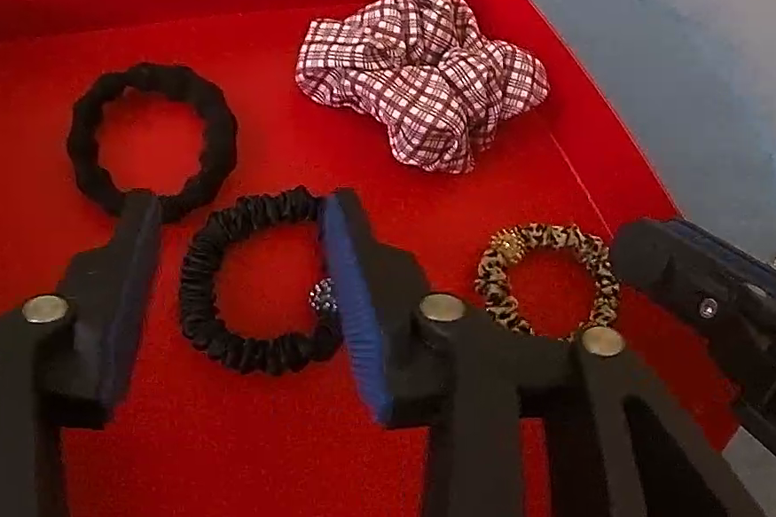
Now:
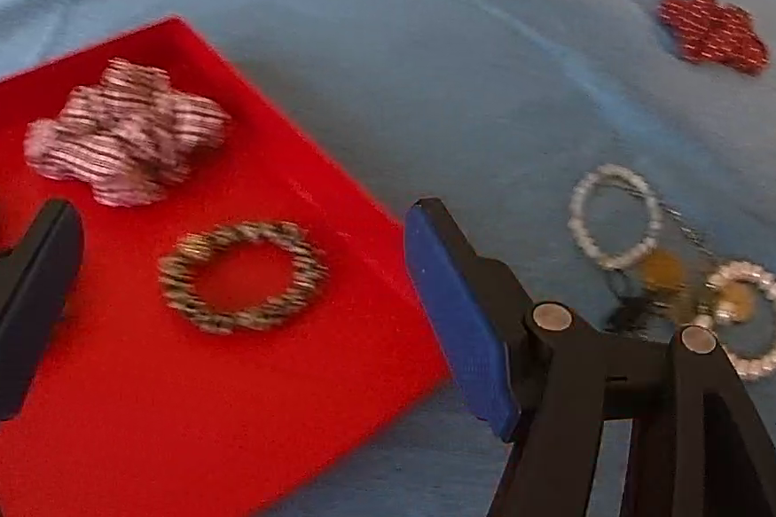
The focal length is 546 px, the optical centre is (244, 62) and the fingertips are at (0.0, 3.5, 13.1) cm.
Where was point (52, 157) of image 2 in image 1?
[346, 78]
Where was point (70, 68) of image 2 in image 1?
out of view
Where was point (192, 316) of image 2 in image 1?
[517, 331]
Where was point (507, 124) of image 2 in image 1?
[727, 175]
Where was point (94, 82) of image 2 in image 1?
out of view
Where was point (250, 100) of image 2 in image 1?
[570, 74]
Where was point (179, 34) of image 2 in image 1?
out of view
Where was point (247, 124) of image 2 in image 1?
[554, 102]
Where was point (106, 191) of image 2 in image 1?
[416, 146]
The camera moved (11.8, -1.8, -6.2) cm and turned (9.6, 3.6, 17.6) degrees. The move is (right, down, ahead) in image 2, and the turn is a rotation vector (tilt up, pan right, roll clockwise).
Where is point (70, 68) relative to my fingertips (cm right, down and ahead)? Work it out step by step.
In image 1: out of view, so can't triangulate
Depth by eye ~ 28.8 cm
Right of the camera ~ -9.5 cm
Down from the camera ~ 0.3 cm
From the fingertips = (right, down, depth) - fingertips = (-9.5, 0.3, 28.8) - (0.0, 3.5, 13.1) = (-9.5, -3.2, 15.7) cm
If I closed now, would that point be between the fingertips? no
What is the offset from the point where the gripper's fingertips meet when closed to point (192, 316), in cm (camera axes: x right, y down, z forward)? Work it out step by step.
In image 1: (517, 331)
Lens distortion: too large to triangulate
Depth by eye ~ 19.0 cm
Right of the camera ~ -2.0 cm
Down from the camera ~ 9.6 cm
From the fingertips = (right, down, depth) - fingertips = (-2.0, 9.6, 19.0) - (0.0, 3.5, 13.1) = (-2.0, 6.1, 5.9) cm
If I closed now, would that point be between the fingertips? no
